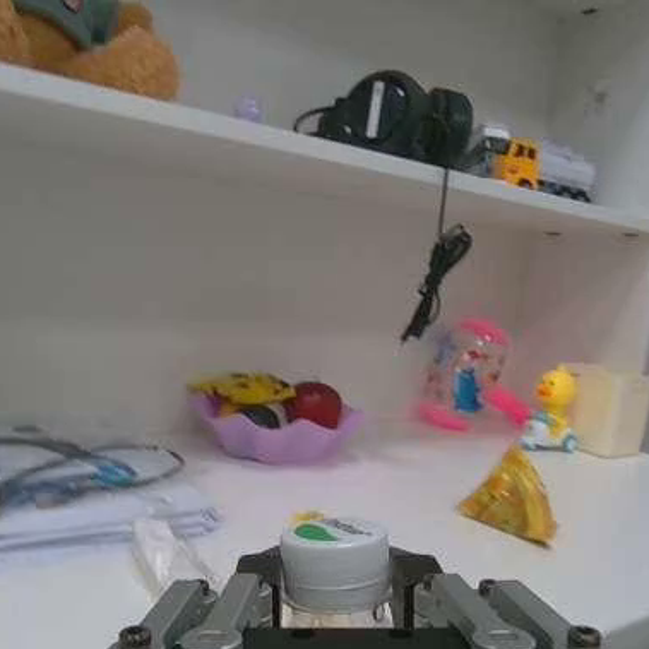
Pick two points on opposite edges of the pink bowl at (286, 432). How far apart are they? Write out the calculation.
Real size ≈ 16.5 cm
Edge pixels: (208, 425), (346, 438)
Apparent size = √((346 - 208)² + (438 - 425)²) = 139 px
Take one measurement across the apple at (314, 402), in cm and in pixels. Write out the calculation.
Real size ≈ 6.3 cm
Edge pixels: (293, 397), (341, 409)
Apparent size = √((341 - 293)² + (409 - 397)²) = 49 px
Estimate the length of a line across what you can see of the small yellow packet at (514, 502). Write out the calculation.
Real size ≈ 7.9 cm
Edge pixels: (488, 478), (552, 538)
Apparent size = √((552 - 488)² + (538 - 478)²) = 88 px
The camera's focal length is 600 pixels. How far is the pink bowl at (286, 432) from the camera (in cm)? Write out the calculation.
Depth = focal length · real size / apparent size = 600 · 16.5 / 139 = 71.2 cm
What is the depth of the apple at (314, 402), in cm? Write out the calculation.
Depth = focal length · real size / apparent size = 600 · 6.3 / 49 = 77.1 cm
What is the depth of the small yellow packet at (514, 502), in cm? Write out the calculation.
Depth = focal length · real size / apparent size = 600 · 7.9 / 88 = 53.9 cm
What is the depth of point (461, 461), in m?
0.768
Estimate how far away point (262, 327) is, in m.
0.801
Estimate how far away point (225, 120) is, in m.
0.505
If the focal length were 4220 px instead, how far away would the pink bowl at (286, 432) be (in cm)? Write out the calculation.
Depth = focal length · real size / apparent size = 4220 · 16.5 / 139 = 500.9 cm
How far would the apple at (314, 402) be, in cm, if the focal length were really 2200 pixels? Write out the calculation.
Depth = focal length · real size / apparent size = 2200 · 6.3 / 49 = 282.9 cm
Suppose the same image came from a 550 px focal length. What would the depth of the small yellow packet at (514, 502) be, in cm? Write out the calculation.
Depth = focal length · real size / apparent size = 550 · 7.9 / 88 = 49.4 cm
